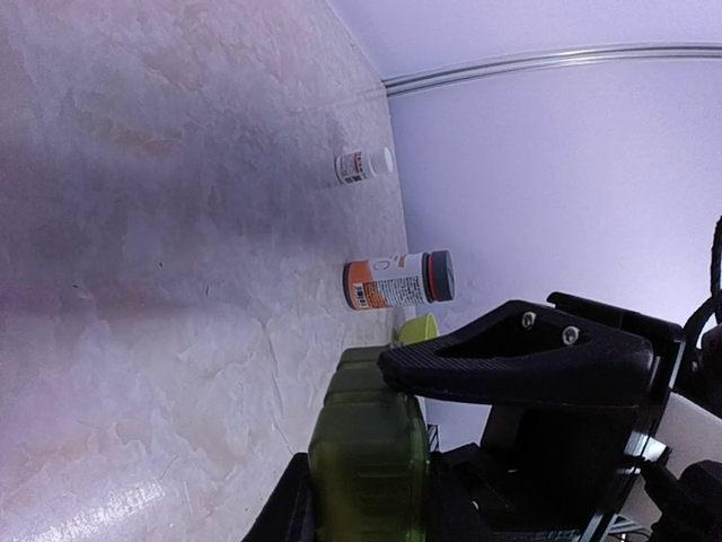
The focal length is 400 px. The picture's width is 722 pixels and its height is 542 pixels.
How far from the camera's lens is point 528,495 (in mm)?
128

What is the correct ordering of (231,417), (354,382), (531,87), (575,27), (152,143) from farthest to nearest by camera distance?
(531,87) → (575,27) → (231,417) → (152,143) → (354,382)

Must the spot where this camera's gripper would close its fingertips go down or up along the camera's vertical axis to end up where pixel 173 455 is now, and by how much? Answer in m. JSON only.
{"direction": "down", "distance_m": 0.040}

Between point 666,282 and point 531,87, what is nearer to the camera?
point 666,282

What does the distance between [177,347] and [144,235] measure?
5.9 centimetres

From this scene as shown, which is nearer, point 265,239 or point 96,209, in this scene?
point 96,209

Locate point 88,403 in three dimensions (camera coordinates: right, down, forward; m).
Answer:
(-0.112, 0.054, 0.131)

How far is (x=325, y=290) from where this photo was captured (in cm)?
37.1

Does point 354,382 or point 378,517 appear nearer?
point 378,517

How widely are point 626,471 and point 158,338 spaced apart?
20.7 centimetres

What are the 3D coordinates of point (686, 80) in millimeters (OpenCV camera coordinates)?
(725, -427, 610)

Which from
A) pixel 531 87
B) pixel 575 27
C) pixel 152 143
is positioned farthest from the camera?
pixel 531 87

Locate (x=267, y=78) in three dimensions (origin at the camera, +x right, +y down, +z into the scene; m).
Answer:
(-0.081, -0.166, 0.309)

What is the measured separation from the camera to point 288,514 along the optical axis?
6.6 cm

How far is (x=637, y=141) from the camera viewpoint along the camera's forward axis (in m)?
0.659

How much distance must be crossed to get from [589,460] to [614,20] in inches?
32.41

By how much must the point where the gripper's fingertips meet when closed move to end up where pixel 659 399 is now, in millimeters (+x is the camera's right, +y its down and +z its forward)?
(102, -7, 13)

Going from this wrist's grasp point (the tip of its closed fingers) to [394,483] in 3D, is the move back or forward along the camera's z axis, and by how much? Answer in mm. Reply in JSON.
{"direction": "back", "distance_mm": 23}

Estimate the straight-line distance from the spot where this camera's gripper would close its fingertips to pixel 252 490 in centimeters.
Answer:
16.9

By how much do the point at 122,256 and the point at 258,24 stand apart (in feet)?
0.828

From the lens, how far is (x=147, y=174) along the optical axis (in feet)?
0.589

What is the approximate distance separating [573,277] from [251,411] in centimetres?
67.9

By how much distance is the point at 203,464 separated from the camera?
0.614 feet

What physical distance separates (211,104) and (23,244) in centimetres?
16.0

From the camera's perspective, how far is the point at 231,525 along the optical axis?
7.63 inches

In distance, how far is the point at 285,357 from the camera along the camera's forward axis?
0.941 feet

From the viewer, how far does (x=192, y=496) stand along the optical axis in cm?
17.3
